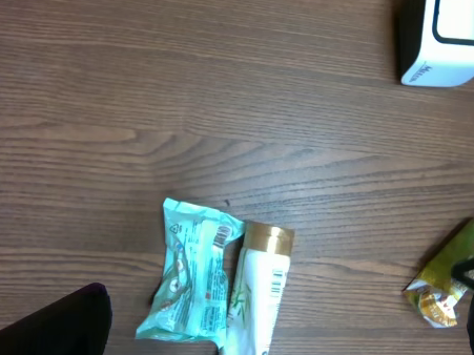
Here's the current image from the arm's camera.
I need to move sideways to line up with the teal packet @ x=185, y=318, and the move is 8.8 cm to the left.
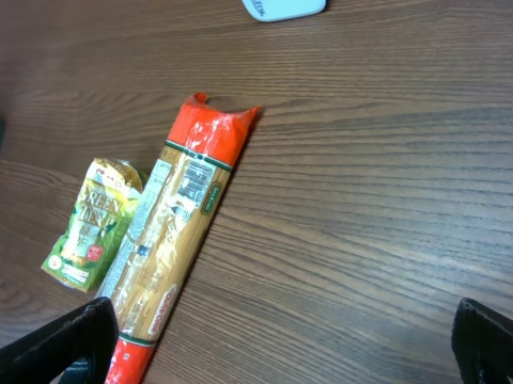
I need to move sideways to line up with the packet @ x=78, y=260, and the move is 20.5 cm to the left.
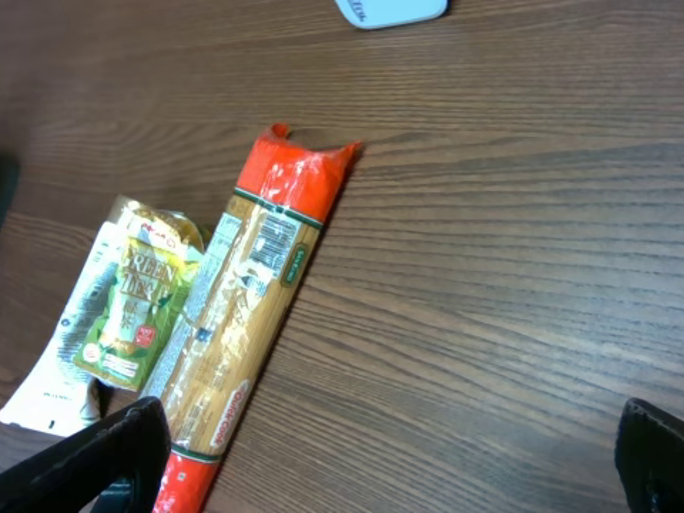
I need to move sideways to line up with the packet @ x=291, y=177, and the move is 7.3 cm to the left.
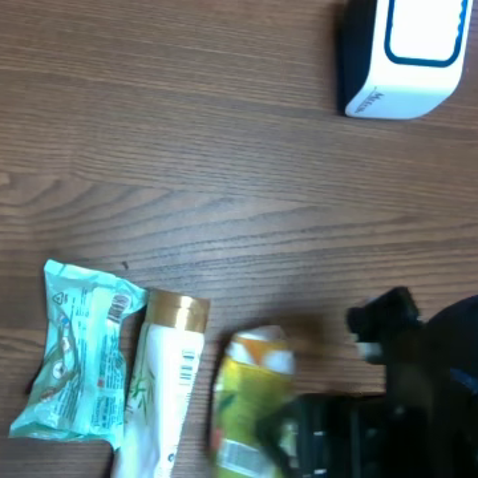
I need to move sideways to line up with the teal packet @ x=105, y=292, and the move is 6.8 cm to the left.
